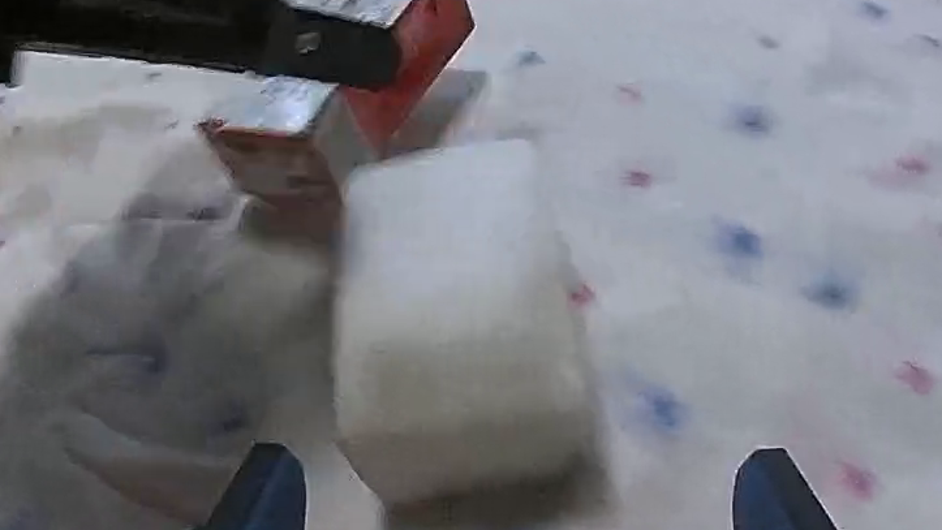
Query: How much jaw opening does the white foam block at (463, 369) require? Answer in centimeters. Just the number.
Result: 4.8
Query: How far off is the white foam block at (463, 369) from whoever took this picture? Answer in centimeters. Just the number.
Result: 15.2
